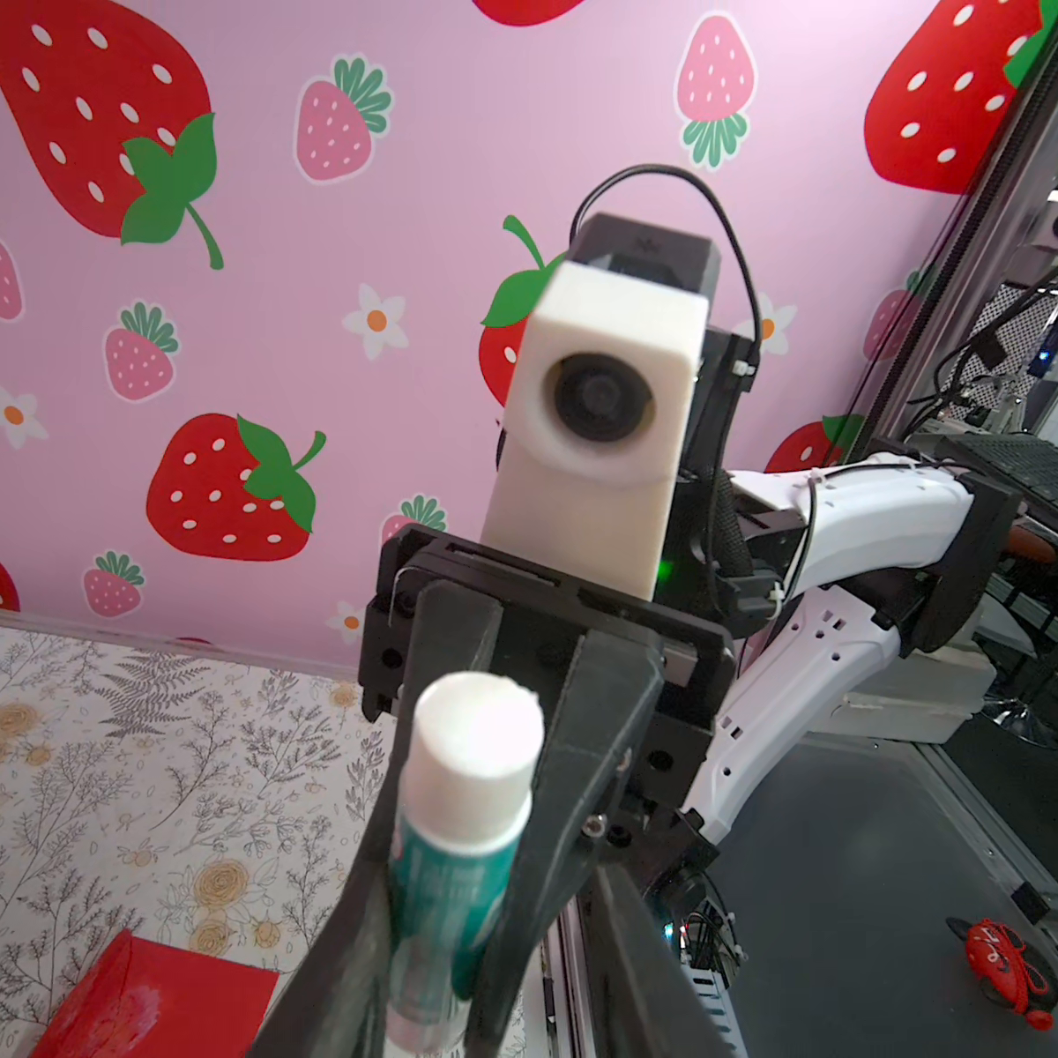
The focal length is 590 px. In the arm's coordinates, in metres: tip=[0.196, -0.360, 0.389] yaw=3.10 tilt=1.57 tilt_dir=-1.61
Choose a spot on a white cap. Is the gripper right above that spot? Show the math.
White cap: at (465, 799)
Where the gripper would land: (506, 883)
Offset right in the image ≈ -0.010 m
Offset up in the image ≈ -0.007 m (as if seen from straight overhead; perspective puts the point's pixel above the landing spot)
Image right, in the arm's axes = (cos(yaw), sin(yaw)) = (cos(3.10), sin(3.10)) = (-0.999, 0.042)
Image up, in the arm's axes = (-sin(yaw), cos(yaw)) = (-0.042, -0.999)
Move = offset right × image right + offset up × image up = -0.010 × (-0.999, 0.042) + (-0.007) × (-0.042, -0.999) = (0.010, 0.007) m
New position = tip + move = (0.196, -0.360) + (0.010, 0.007) = (0.206, -0.353) m
Distance to move = √(0.010² + 0.007²) = 0.012 m
Lined up (within 0.02 m)? 0.012 < 0.02, so yes
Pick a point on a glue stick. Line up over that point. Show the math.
Glue stick: at (477, 736)
Where the gripper would land: (506, 883)
Offset right in the image ≈ -0.009 m
Offset up in the image ≈ -0.002 m
Image right, in the arm's axes = (cos(yaw), sin(yaw)) = (cos(3.10), sin(3.10)) = (-0.999, 0.042)
Image up, in the arm's axes = (-sin(yaw), cos(yaw)) = (-0.042, -0.999)
Move = offset right × image right + offset up × image up = -0.009 × (-0.999, 0.042) + (-0.002) × (-0.042, -0.999) = (0.009, 0.002) m
New position = tip + move = (0.196, -0.360) + (0.009, 0.002) = (0.205, -0.358) m
Distance to move = √(0.009² + 0.002²) = 0.009 m
Lined up to begin with (within 0.02 m)? 0.009 < 0.02, so yes
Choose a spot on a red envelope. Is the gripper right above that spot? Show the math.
Red envelope: at (160, 1001)
Where the gripper would land: (506, 883)
Offset right in the image ≈ -0.168 m
Offset up in the image ≈ 0.157 m (as if seen from straight overhead; perspective puts the point's pixel below the landing spot)
Image right, in the arm's axes = (cos(yaw), sin(yaw)) = (cos(3.10), sin(3.10)) = (-0.999, 0.042)
Image up, in the arm's axes = (-sin(yaw), cos(yaw)) = (-0.042, -0.999)
Move = offset right × image right + offset up × image up = -0.168 × (-0.999, 0.042) + 0.157 × (-0.042, -0.999) = (0.161, -0.164) m
New position = tip + move = (0.196, -0.360) + (0.161, -0.164) = (0.357, -0.524) m
Distance to move = √(0.161² + (-0.164)²) = 0.230 m
Lined up (within 0.02 m)? 0.230 ≥ 0.02, so no
